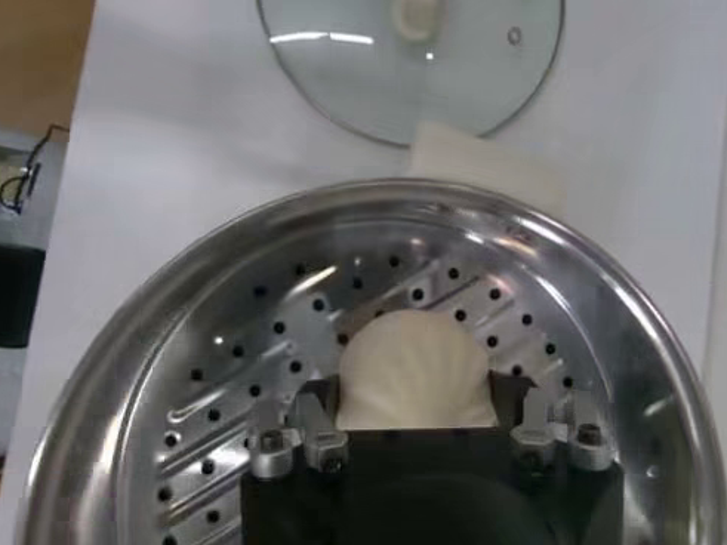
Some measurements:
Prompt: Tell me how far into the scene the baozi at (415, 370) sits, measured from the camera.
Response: Roughly 22.0 cm.

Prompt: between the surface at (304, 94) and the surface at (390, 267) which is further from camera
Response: The surface at (304, 94) is further away.

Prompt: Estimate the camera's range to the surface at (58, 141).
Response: The surface at (58, 141) sits about 96.8 cm away.

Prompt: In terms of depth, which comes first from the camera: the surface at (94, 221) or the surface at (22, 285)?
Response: The surface at (94, 221), it seems.

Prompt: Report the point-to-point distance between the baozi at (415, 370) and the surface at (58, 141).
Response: Best guess: 100.0 cm.

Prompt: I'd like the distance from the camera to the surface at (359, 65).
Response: 44.2 cm.

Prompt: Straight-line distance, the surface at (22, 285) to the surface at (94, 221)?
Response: Estimated: 56.3 cm.

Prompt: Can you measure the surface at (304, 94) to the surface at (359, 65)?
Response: Best guess: 5.6 cm.

